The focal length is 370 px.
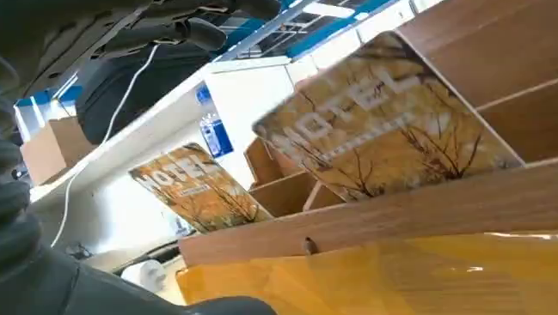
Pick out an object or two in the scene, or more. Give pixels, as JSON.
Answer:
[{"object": "card", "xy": [388, 136]}]

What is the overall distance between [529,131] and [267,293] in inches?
4.12

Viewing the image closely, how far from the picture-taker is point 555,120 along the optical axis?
9.6cm

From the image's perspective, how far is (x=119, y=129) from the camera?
0.684 metres

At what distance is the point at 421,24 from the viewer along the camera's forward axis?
0.681 ft

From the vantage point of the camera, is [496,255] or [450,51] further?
[450,51]

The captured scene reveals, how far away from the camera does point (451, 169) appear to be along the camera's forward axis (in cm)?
8.8

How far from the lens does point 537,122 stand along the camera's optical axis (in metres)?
0.099

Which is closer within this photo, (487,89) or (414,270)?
(414,270)

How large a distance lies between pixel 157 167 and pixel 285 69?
515 millimetres

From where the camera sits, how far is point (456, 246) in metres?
0.093

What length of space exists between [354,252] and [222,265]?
0.238 feet

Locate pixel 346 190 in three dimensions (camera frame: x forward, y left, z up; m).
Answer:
(0.109, -0.020, -0.009)

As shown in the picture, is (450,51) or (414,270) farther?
(450,51)

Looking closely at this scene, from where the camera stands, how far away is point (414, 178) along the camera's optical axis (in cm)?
9.5

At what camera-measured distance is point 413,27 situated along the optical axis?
211mm

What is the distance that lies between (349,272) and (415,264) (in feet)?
0.076

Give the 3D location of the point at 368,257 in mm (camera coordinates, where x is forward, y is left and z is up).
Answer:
(111, -27, -30)
